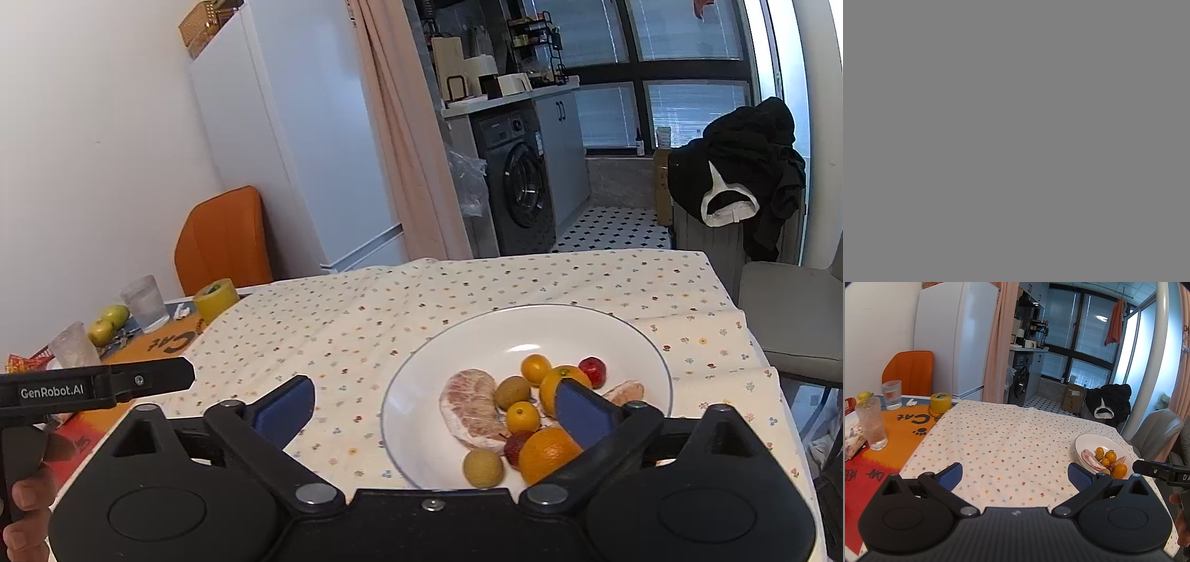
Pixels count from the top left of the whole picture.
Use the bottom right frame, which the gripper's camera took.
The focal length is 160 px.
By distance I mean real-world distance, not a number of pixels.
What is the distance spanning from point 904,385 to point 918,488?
1.182 metres

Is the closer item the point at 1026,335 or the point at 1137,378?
the point at 1137,378

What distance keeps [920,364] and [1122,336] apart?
8.978ft

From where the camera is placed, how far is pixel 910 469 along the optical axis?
0.942 feet

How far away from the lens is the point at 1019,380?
75.11 inches

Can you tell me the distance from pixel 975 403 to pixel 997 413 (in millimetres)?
108

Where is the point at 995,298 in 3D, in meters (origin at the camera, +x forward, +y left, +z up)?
(0.949, 0.159, 0.989)

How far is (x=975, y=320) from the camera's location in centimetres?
88.9

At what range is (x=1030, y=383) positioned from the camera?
2.455 m

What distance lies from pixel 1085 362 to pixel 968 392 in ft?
7.496

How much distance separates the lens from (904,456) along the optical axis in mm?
321

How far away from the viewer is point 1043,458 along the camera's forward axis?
0.406 metres

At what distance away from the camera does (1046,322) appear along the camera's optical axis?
2393 millimetres

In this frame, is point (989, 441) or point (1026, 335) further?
point (1026, 335)

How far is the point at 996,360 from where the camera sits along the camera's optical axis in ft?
4.062

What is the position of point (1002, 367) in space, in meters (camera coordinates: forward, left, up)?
(1.324, 0.117, 0.507)

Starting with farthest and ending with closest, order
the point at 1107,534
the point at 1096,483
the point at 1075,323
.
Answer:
the point at 1075,323, the point at 1096,483, the point at 1107,534
